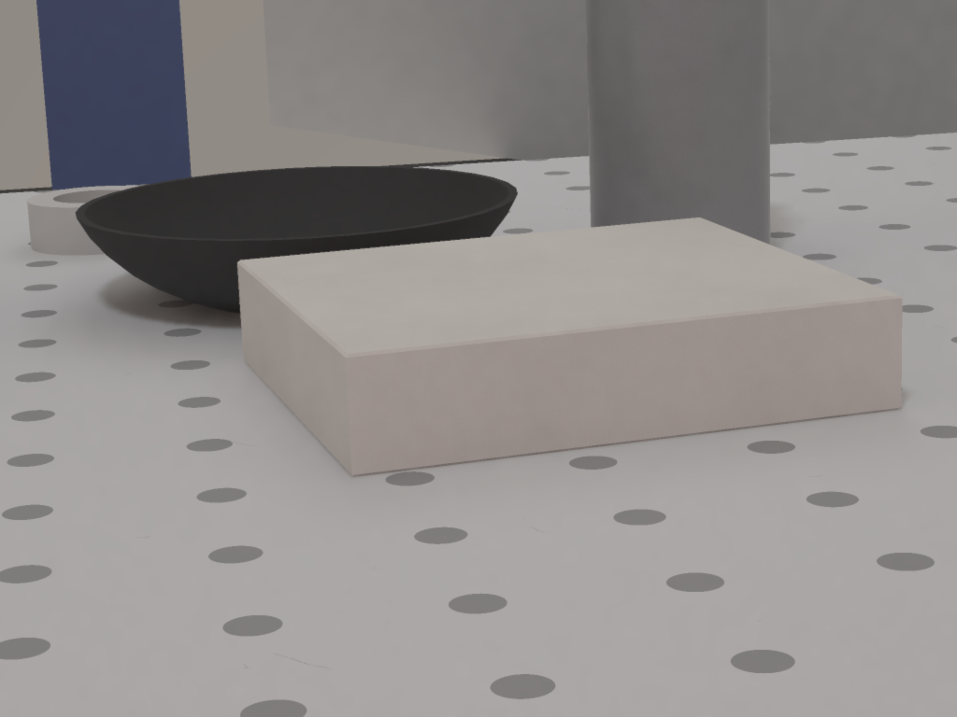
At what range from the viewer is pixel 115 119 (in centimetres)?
389.1

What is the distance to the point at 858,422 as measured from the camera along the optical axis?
0.58 m

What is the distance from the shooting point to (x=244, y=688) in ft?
1.36

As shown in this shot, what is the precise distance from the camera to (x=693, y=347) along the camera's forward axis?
56.6 centimetres

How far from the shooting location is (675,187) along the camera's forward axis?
76.0 cm

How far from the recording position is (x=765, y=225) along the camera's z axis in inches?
30.79

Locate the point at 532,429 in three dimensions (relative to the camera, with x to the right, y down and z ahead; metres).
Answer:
(0.014, 0.018, 0.557)

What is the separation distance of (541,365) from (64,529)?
0.13 metres

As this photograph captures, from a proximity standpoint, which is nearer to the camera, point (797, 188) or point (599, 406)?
point (599, 406)

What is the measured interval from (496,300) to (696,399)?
2.48 inches

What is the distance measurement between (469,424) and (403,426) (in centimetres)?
1.7

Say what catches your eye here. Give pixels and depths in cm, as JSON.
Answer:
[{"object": "box", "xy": [563, 342], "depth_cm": 55.5}, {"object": "mug", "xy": [679, 112], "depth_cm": 75.4}]

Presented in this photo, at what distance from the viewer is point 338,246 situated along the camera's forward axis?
691 mm

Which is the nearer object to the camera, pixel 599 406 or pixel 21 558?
pixel 21 558

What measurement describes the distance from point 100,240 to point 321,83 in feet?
17.52

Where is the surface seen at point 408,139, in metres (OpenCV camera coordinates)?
(-0.183, -0.576, 5.746)

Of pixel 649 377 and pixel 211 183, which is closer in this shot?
pixel 649 377

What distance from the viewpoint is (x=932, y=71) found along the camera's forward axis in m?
4.37
